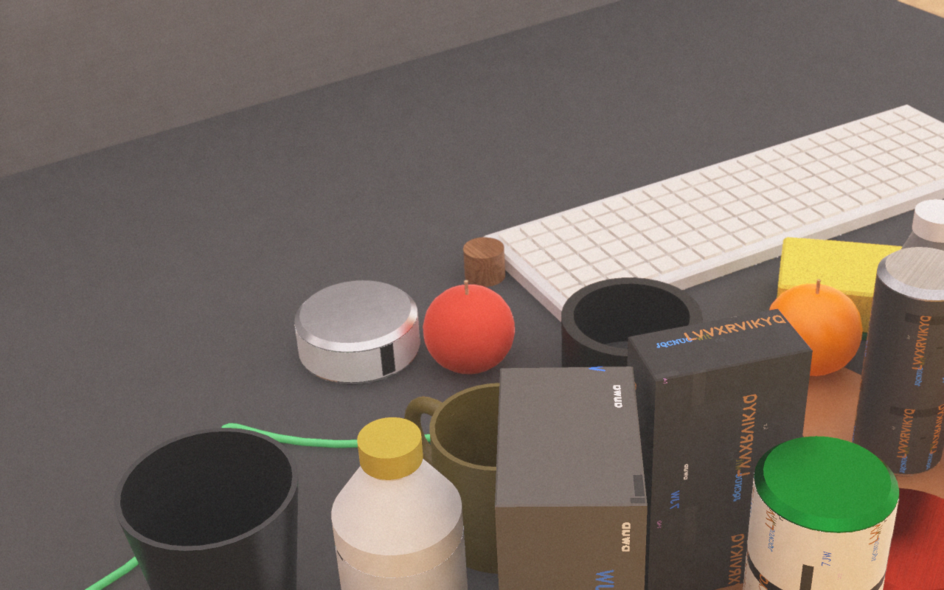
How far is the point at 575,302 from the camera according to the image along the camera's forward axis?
0.878m

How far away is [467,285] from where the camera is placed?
872 millimetres

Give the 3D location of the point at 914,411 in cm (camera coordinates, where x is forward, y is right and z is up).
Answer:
(75.9, 25.6, -6.7)

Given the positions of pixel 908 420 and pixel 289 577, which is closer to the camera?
pixel 289 577

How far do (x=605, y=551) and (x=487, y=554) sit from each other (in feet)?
0.550

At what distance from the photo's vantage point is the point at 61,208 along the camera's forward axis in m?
1.121

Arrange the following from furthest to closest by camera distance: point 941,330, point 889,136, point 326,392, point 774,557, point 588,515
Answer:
point 889,136 > point 326,392 > point 941,330 > point 774,557 > point 588,515

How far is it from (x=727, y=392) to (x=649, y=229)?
38.4 centimetres

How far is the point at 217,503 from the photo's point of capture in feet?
2.329

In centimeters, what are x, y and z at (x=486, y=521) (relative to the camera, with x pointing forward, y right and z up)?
(71.8, 0.8, -12.3)

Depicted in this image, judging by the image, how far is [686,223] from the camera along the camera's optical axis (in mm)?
1022

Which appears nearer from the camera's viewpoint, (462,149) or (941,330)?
(941,330)

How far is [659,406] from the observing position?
639 millimetres

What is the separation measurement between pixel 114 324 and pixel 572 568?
50.3 cm

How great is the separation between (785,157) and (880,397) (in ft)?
1.255

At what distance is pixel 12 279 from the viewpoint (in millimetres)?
1028

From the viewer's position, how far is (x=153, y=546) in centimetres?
62.2

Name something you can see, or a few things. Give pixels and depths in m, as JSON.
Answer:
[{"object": "bottle", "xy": [398, 517], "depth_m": 0.612}, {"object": "can", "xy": [905, 363], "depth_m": 0.744}]
